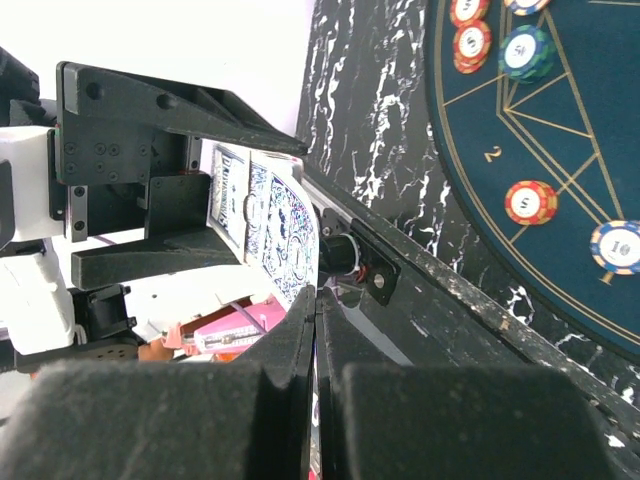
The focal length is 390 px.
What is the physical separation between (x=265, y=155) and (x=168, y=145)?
0.312ft

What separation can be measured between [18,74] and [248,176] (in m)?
0.157

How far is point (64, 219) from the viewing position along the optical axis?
0.715 feet

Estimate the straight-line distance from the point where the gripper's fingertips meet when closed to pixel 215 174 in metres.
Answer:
0.149

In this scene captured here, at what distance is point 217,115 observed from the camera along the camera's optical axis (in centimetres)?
21.7

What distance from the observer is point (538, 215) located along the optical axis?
13.69 inches

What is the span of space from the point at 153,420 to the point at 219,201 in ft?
0.787

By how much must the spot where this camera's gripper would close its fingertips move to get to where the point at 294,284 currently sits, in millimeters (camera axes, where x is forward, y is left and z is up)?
(31, 10, 1)

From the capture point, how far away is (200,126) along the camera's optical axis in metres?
0.211

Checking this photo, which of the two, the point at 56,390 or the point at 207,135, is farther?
the point at 207,135

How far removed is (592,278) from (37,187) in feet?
1.307

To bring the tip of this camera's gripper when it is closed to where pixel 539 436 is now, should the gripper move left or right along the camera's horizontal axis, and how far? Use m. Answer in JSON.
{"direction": "right", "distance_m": 0.018}

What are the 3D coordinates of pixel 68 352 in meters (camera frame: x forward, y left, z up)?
(0.444, 0.288, -0.124)

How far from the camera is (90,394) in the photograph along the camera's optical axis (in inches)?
1.26

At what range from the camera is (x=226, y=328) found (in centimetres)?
78.2

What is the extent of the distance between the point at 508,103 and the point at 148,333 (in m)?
0.487

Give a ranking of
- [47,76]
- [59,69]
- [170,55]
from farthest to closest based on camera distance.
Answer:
[170,55] > [47,76] > [59,69]

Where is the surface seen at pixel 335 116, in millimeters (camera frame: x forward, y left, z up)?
(628, -24, 204)

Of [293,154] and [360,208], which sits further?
[360,208]

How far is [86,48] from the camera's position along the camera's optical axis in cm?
57.3

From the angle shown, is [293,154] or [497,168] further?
[497,168]

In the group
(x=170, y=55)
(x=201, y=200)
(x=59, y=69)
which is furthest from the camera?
(x=170, y=55)

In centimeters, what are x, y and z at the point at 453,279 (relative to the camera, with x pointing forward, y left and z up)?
(46.4, -15.8, -4.2)

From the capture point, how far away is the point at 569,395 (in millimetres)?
32

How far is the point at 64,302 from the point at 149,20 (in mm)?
445

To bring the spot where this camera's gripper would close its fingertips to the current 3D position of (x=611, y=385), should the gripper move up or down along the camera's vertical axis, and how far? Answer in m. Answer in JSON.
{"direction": "down", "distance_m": 0.099}

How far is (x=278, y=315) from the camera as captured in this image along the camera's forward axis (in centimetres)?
80.4
